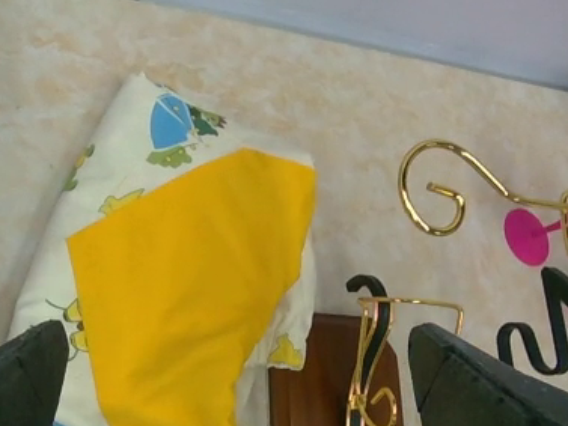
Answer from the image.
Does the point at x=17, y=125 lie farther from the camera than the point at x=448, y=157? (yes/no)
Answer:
No.
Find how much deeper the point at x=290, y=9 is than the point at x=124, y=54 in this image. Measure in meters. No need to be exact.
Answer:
About 0.12 m.
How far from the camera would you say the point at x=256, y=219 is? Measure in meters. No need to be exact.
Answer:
About 0.49 m.
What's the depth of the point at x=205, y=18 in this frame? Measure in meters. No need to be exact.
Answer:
About 0.62 m.
